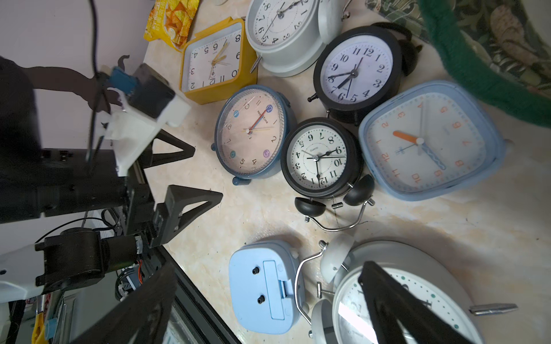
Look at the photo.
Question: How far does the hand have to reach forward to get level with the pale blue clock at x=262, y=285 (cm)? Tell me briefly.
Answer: 8.4 cm forward.

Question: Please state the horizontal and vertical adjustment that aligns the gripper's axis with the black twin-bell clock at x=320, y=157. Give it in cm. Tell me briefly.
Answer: About 5.5 cm to the right and 0.0 cm up.

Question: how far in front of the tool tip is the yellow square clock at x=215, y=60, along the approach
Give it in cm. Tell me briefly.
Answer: The yellow square clock at x=215, y=60: 32.3 cm.

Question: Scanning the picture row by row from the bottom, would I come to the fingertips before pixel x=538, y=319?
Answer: No.

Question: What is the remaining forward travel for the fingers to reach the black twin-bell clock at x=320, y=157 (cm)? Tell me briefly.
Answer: It's 13.1 cm.

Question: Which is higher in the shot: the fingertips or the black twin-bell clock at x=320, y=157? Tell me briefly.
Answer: The black twin-bell clock at x=320, y=157 is higher in the shot.

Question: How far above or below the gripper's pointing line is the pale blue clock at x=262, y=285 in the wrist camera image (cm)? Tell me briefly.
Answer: 13.6 cm down relative to the gripper axis.

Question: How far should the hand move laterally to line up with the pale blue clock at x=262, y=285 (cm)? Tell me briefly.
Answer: Probably 0.9 cm to the left.

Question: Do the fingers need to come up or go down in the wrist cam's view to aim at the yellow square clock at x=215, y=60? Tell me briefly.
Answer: In the picture, up.

